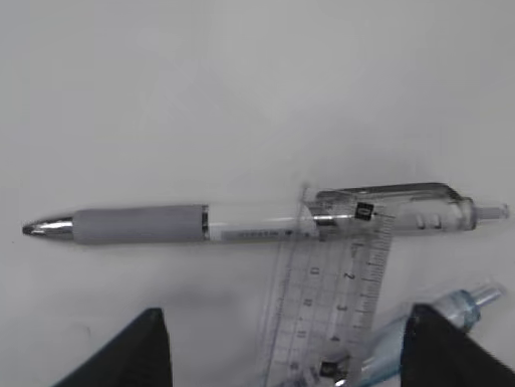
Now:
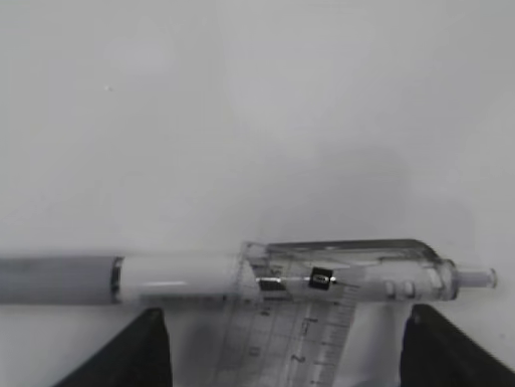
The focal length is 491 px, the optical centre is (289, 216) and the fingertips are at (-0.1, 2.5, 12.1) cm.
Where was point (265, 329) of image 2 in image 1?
[322, 253]
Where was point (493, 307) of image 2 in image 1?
[506, 235]
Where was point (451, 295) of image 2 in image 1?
[470, 225]
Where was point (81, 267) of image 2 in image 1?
[178, 213]
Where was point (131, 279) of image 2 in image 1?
[215, 221]
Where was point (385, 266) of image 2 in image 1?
[415, 203]
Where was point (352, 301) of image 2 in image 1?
[390, 229]
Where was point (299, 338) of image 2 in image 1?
[349, 259]
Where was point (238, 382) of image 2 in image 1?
[303, 295]
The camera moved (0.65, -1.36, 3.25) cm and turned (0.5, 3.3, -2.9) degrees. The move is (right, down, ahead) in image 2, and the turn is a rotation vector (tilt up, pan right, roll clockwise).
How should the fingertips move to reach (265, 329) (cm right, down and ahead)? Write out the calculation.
Same point in image 1: (322, 253)
Lens distortion: small
Without the rotation = (322, 253) rotated by (-0.5, -3.3, 2.9) degrees = (292, 258)
Shift in y = 258 - 329 = -71 px
Pixels from centre = 258 - 216 = 42 px
Depth = (focal length * move down - pixels from centre * move ahead) / shift = (491 * (-1.36) - 42 * 3.25) / (-71) = (-667.76 - 136.5) / (-71) = -804.26 / (-71) = 11.3 cm
Right of the camera = (x - centre x) * depth / focal length = (265 - 289) * 11.3 / 491 = -0.6 cm
Down from the camera = (y - centre y) * depth / focal length = (329 - 216) * 11.3 / 491 = 2.6 cm
From the fingertips = (right, down, depth) - fingertips = (-0.6, 2.6, 11.3) - (-0.1, 2.5, 12.1) = (-0.5, 0.1, -0.8) cm
Between the fingers? yes
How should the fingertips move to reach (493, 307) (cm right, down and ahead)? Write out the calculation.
Same point in image 1: (506, 235)
Lens distortion: small
Without the rotation = (506, 235) rotated by (-0.5, -3.3, 2.9) degrees = (472, 249)
Shift in y = 249 - 307 = -58 px
Pixels from centre = 249 - 216 = 33 px
Depth = (focal length * move down - pixels from centre * move ahead) / shift = (491 * (-1.36) - 33 * 3.25) / (-58) = (-667.76 - 107.25) / (-58) = -775.01 / (-58) = 13.4 cm
Right of the camera = (x - centre x) * depth / focal length = (493 - 289) * 13.4 / 491 = 5.6 cm
Down from the camera = (y - centre y) * depth / focal length = (307 - 216) * 13.4 / 491 = 2.5 cm
From the fingertips = (right, down, depth) - fingertips = (5.6, 2.5, 13.4) - (-0.1, 2.5, 12.1) = (5.7, 0.0, 1.3) cm
Between the fingers? no
